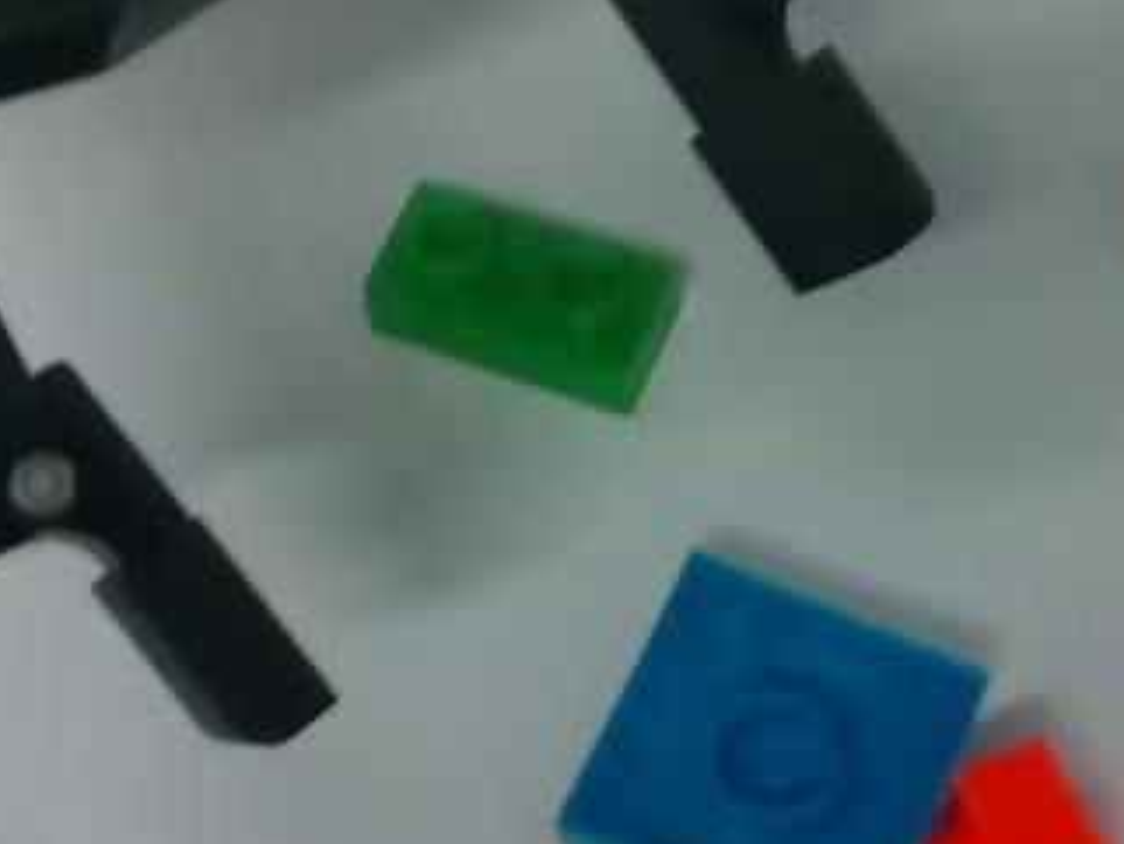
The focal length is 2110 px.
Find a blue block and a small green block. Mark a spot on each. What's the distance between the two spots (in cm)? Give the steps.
Blue block: pixel (761, 782), depth ≈ 19.9 cm
Small green block: pixel (530, 299), depth ≈ 22.6 cm
Difference in the image plane ≈ 5.2 cm
Depth difference = 22.6 - 19.9 = 2.7 cm
Straight-line distance = sqrt(difference in the image plane^2 + depth difference^2) = sqrt(5.2^2 + 2.7^2) = 5.9 cm
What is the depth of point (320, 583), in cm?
22.3
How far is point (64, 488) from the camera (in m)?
0.161
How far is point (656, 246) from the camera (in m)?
0.239
